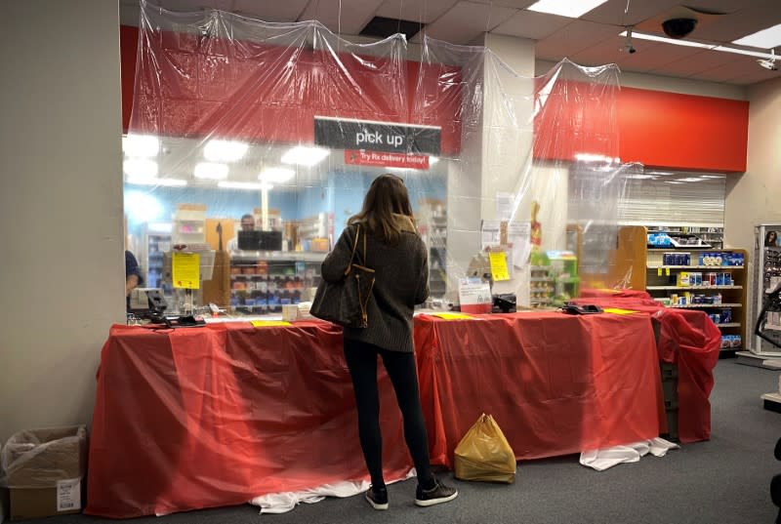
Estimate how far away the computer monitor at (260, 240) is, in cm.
330.5
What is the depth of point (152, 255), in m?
3.014
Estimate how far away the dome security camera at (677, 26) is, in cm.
498.8
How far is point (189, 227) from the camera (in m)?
3.057
